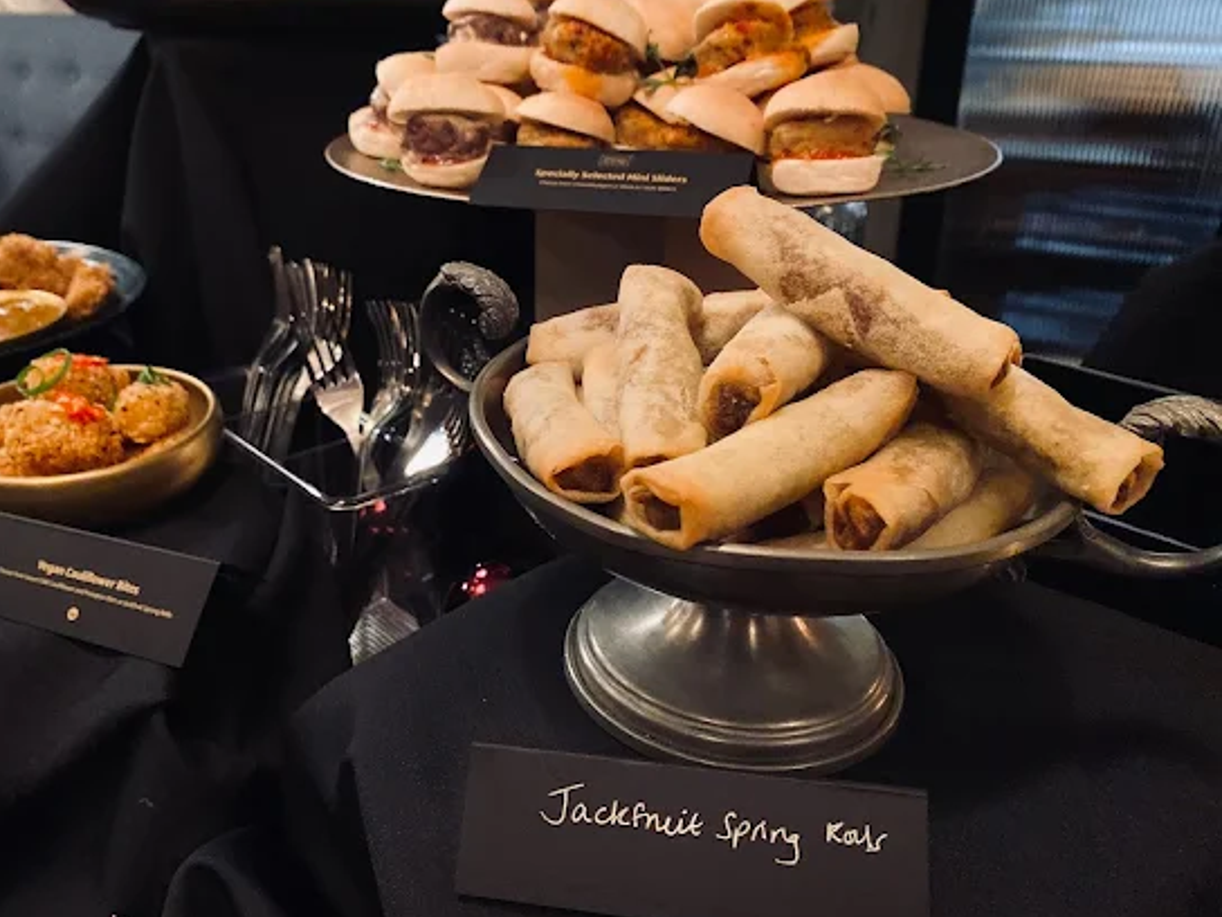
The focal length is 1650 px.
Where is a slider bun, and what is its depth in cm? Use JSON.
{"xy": [443, 97], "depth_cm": 94.5}
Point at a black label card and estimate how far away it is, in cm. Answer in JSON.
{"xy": [607, 180], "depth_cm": 85.4}
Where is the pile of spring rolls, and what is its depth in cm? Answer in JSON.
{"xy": [805, 403], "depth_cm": 60.4}
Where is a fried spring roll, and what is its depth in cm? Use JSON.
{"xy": [859, 295], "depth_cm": 61.6}
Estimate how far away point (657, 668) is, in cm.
65.6
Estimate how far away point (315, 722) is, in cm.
69.3
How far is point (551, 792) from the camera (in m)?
0.608
